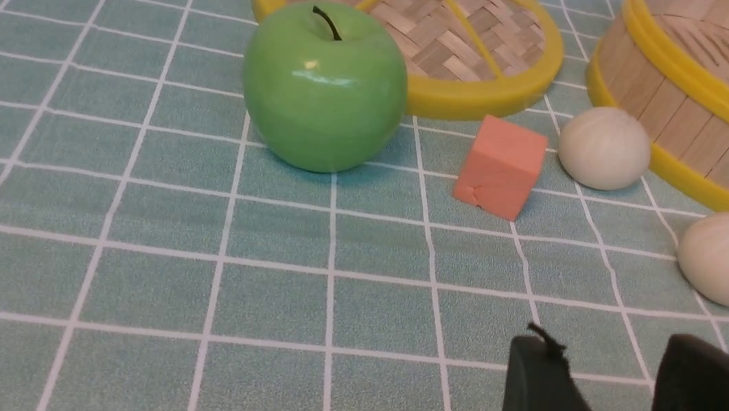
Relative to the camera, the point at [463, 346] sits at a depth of 10.4 inches.
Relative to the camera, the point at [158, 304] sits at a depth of 9.6 inches.
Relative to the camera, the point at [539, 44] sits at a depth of 17.3 inches.
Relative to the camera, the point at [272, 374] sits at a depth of 9.2 inches.
